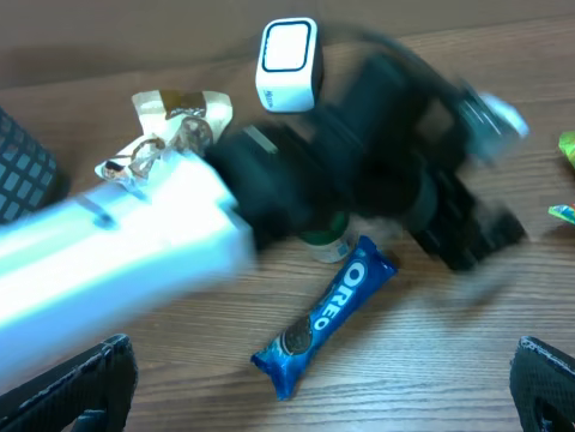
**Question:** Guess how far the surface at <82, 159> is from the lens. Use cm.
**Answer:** 72.6

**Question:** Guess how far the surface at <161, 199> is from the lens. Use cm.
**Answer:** 22.7

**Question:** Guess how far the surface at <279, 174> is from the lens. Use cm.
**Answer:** 23.2

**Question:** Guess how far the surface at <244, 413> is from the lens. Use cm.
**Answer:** 43.5

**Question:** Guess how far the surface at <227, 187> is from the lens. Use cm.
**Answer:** 23.2

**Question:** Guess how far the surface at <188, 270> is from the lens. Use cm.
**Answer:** 21.1

